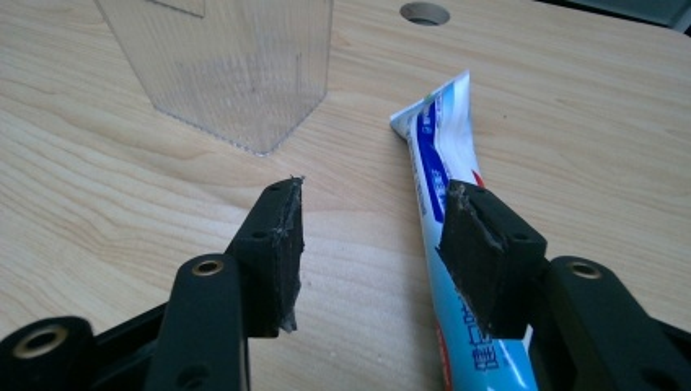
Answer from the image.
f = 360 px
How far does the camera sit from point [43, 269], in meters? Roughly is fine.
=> About 0.17 meters
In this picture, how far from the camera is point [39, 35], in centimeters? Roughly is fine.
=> About 30 centimeters
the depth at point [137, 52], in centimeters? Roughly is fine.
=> About 20 centimeters
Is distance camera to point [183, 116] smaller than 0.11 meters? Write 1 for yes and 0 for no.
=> 0
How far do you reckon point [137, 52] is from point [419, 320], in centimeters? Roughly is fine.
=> About 21 centimeters
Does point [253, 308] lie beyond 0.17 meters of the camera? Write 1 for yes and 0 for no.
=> 0
